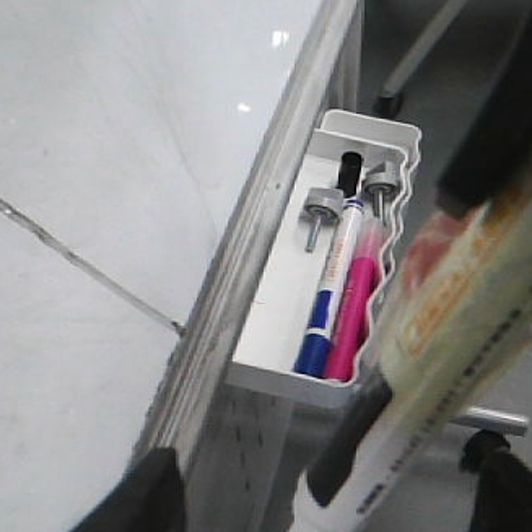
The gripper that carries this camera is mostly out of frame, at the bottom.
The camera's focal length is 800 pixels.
the white holder @ (347,269) lateral side relative to the gripper: Right
the white holder @ (347,269) forward offset from the fingertips along the tool axis: 15.1 inches
